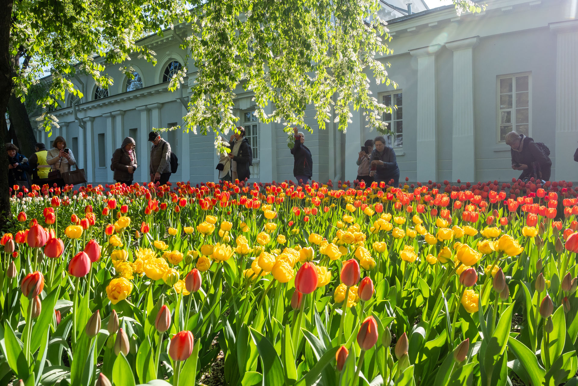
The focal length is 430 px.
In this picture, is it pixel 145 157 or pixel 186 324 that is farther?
pixel 145 157

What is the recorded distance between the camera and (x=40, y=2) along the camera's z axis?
4.91m

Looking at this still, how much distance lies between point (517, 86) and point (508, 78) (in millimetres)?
335

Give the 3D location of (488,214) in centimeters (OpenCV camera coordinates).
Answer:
(193, 21, 416)

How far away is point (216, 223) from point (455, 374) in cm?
287

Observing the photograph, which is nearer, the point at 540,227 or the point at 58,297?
the point at 58,297

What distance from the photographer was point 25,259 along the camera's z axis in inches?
95.9

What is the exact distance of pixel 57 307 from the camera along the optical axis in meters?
1.60

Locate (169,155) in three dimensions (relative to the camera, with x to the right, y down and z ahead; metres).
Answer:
(-2.35, -0.73, 8.42)

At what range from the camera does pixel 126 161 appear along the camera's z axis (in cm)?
833

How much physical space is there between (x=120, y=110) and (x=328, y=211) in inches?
830

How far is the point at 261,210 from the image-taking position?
508cm

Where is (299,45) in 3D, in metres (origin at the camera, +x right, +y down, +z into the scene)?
(0.15, -2.05, 5.98)

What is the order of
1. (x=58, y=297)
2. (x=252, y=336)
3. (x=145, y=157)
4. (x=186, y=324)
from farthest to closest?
(x=145, y=157), (x=58, y=297), (x=186, y=324), (x=252, y=336)

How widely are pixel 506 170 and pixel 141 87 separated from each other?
697 inches

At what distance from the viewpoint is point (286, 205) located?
17.5ft

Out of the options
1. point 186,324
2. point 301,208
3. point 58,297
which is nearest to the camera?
point 186,324

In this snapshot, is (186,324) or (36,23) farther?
(36,23)

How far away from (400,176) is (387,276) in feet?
38.7

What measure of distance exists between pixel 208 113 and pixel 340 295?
532cm

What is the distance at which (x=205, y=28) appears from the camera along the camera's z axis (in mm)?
5781

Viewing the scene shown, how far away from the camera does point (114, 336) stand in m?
1.12

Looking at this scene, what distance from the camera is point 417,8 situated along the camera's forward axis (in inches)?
846
